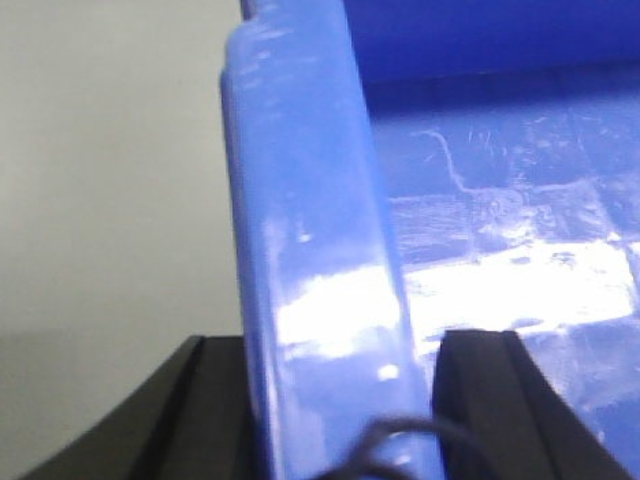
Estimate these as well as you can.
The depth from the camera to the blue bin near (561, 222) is 0.270 meters.
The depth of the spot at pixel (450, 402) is 0.093 meters.
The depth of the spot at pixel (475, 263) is 0.289 meters.
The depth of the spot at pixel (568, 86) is 0.313 meters.
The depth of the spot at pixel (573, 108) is 0.310 meters.
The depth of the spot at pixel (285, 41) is 0.111 meters.
